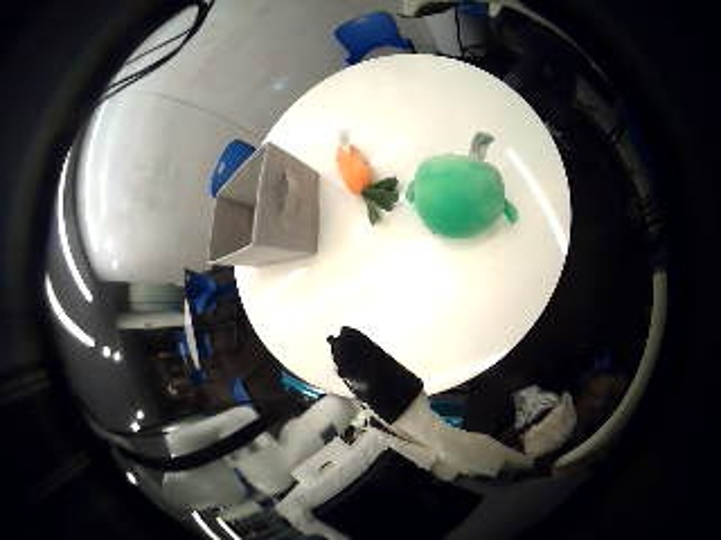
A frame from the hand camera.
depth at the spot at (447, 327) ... 25 cm
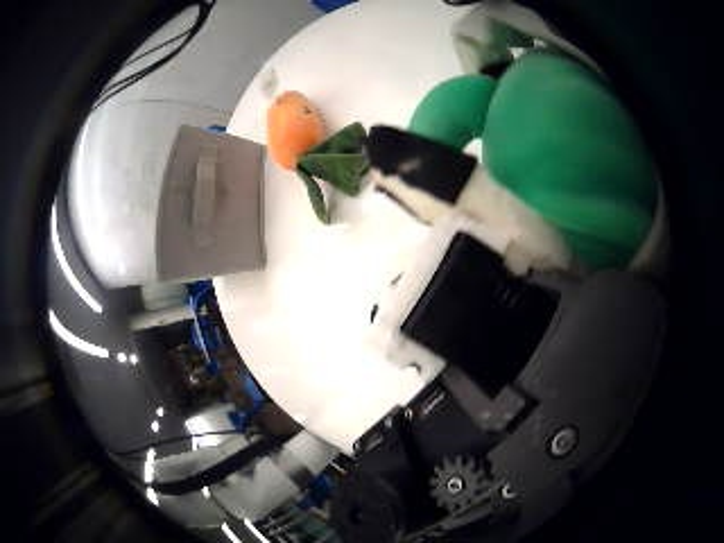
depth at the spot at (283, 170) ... 21 cm
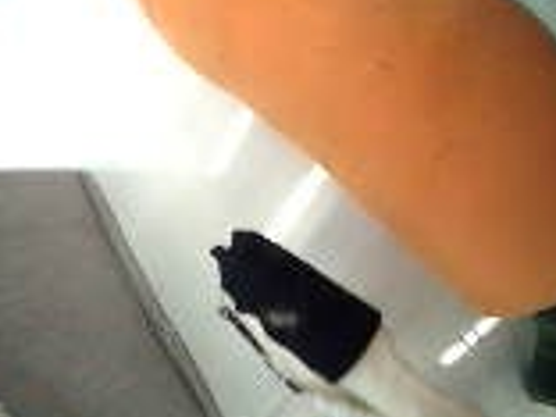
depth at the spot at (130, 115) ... 12 cm
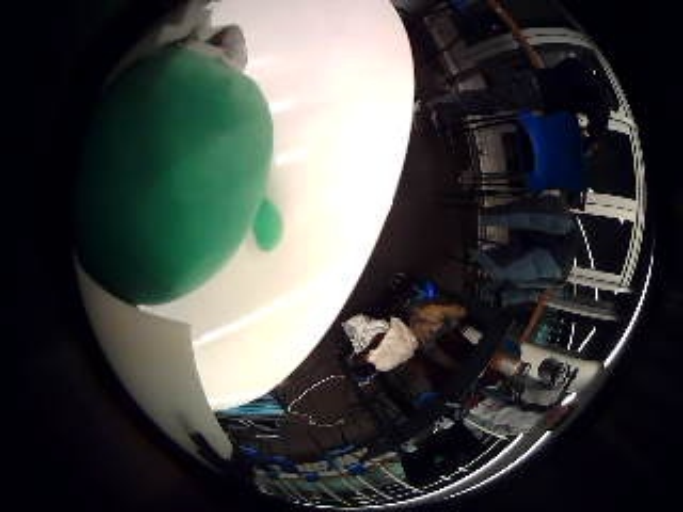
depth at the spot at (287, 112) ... 10 cm
